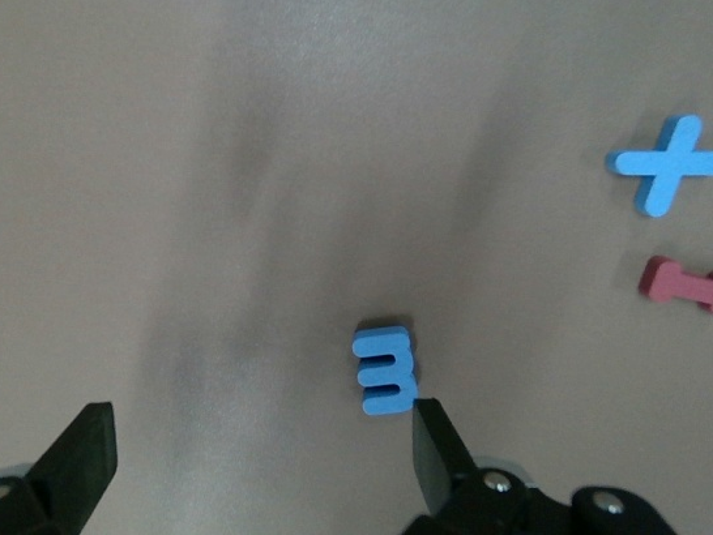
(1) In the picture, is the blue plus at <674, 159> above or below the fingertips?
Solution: Above
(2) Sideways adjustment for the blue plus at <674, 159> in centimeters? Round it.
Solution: Right by 15cm
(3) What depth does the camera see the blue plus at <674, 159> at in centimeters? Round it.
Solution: Approx. 18cm
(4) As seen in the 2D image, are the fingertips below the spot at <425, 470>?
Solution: No
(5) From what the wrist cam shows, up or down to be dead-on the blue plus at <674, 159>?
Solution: Up
